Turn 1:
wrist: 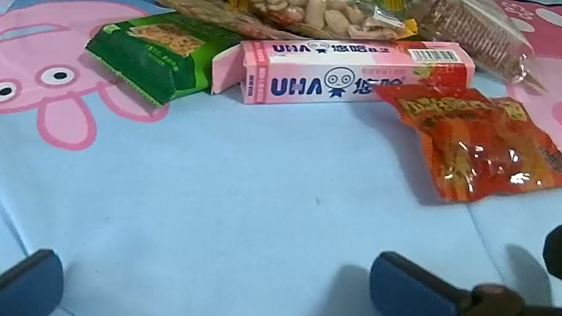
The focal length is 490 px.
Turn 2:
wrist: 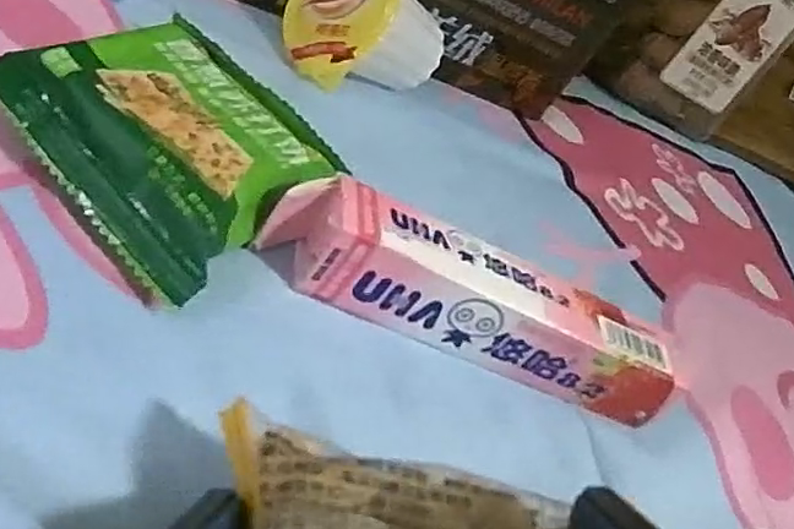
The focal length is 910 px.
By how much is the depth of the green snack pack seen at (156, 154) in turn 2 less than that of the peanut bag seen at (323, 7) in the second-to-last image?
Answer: 4.2 cm
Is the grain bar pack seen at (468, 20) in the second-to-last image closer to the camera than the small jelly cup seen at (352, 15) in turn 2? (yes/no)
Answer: yes
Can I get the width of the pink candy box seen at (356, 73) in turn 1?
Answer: 2.8 cm
